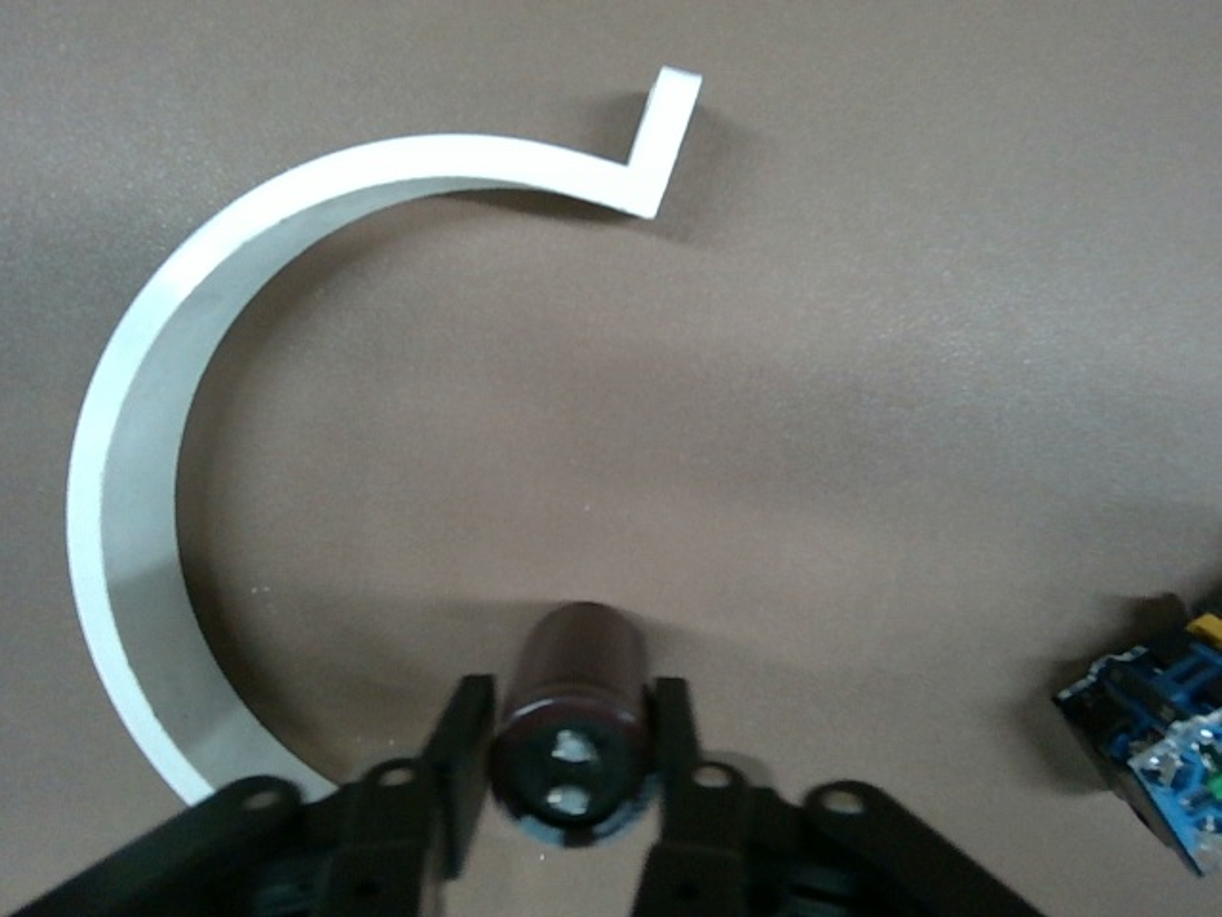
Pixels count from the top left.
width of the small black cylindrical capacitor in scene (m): 0.025
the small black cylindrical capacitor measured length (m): 0.049
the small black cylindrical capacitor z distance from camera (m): 0.127
